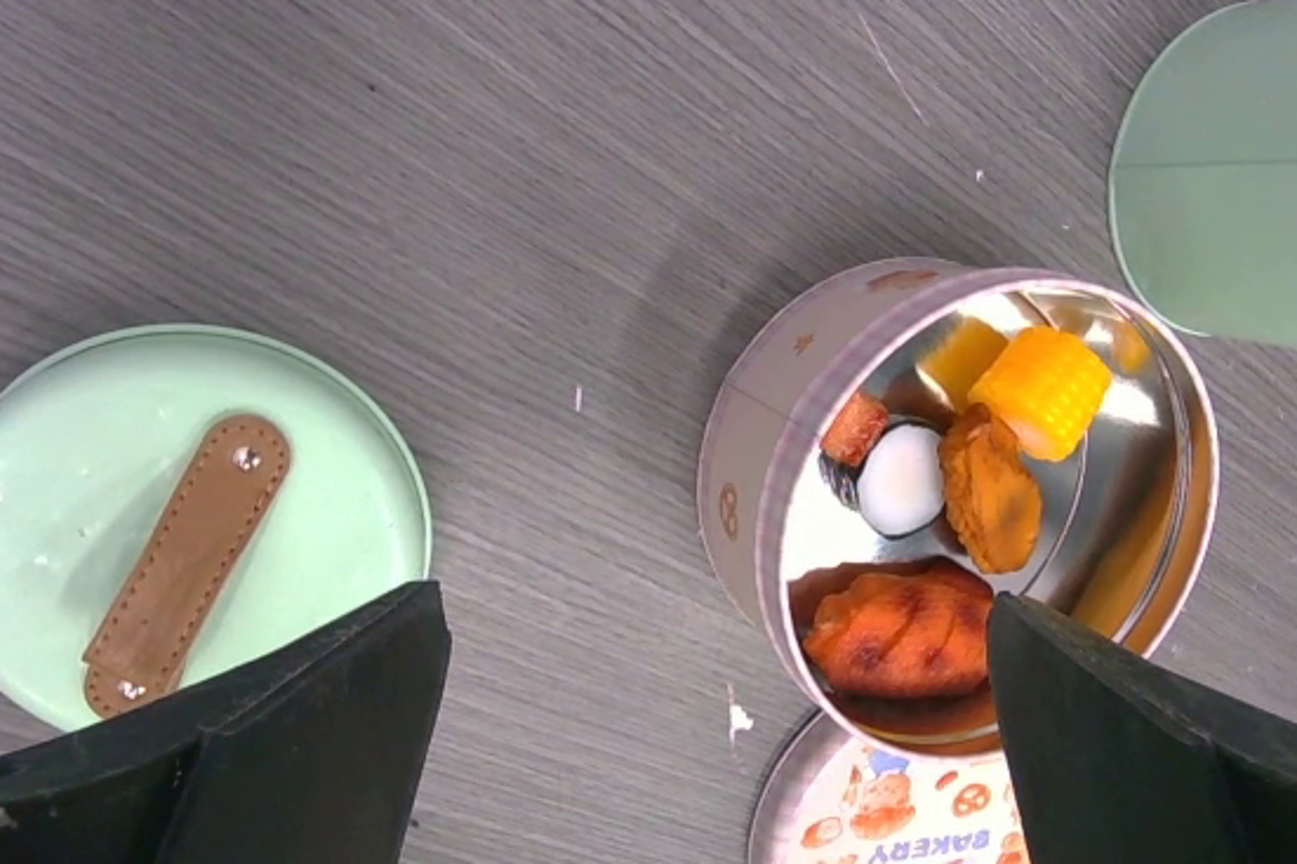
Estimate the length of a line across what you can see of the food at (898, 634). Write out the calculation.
Real size ~ 3.7 cm
Opposite edges: (898, 575), (898, 698)
Apparent size = 698 - 575 = 123 px
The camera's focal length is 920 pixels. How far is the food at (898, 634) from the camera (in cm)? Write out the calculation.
Distance from the camera = focal length * real size / apparent size = 920 * 3.7 / 123 = 27.7 cm
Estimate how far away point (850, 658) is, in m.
0.27
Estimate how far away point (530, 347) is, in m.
0.25
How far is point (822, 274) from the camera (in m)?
0.27
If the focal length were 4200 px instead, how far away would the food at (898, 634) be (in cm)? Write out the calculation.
Distance from the camera = focal length * real size / apparent size = 4200 * 3.7 / 123 = 126.3 cm
